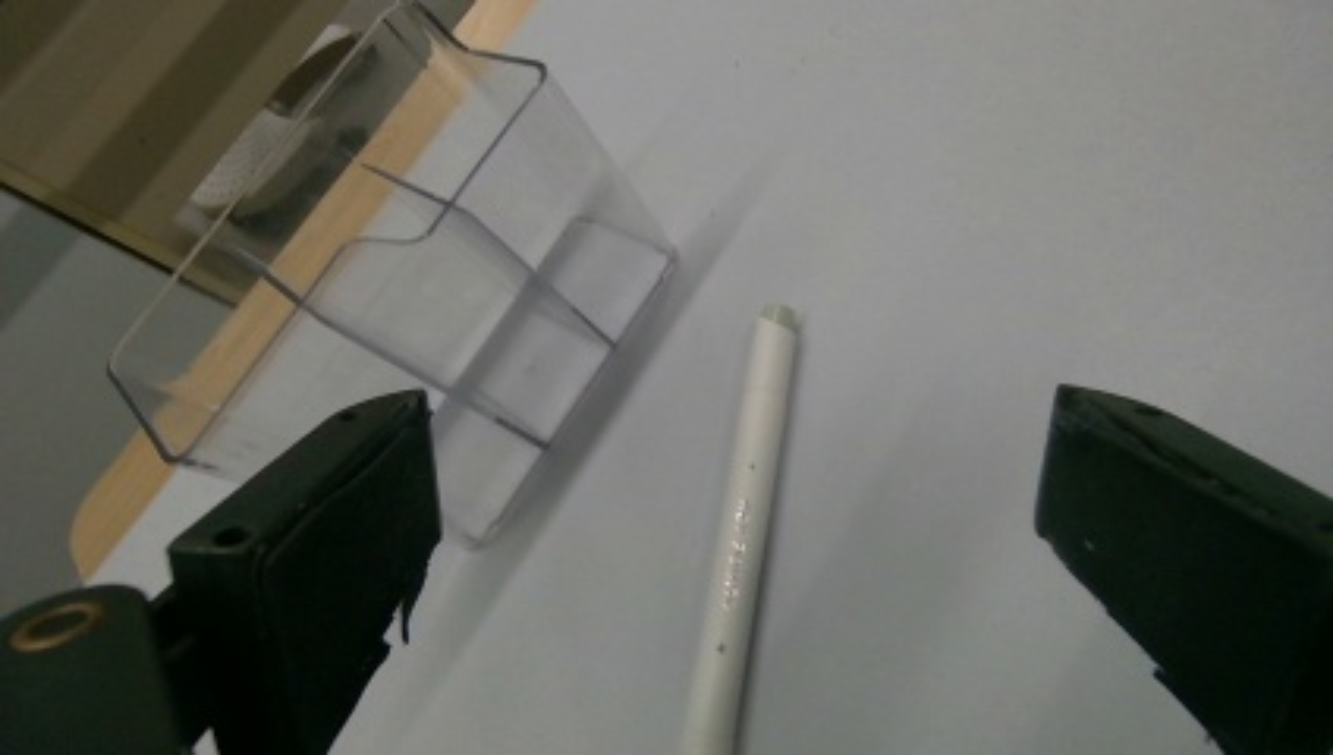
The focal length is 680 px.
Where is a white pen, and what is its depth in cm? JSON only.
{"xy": [743, 520], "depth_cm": 18.7}
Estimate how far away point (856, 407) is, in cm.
19.3
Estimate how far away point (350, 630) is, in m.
0.070
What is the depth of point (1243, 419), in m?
0.152
